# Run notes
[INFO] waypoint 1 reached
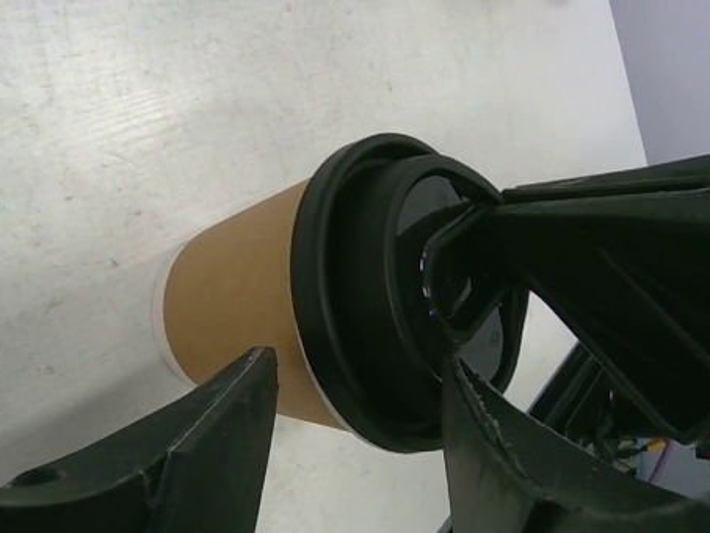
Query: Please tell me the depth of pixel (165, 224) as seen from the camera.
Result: roughly 22.3 centimetres
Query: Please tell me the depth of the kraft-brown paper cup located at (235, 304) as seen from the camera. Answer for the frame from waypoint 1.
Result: roughly 17.4 centimetres
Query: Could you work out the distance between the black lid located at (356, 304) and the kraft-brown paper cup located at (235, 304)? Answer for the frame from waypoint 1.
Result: roughly 4.5 centimetres
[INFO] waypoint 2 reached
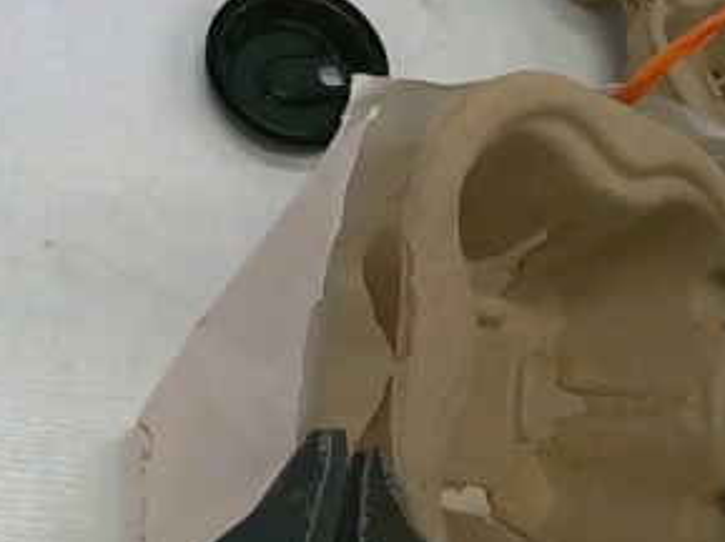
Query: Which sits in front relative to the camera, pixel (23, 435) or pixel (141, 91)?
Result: pixel (23, 435)
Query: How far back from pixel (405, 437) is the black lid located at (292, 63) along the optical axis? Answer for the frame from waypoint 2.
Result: roughly 35.4 centimetres
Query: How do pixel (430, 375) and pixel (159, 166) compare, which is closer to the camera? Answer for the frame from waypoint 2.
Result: pixel (430, 375)
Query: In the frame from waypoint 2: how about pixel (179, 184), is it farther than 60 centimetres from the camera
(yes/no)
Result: no
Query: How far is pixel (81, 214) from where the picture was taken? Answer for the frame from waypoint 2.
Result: roughly 44.2 centimetres
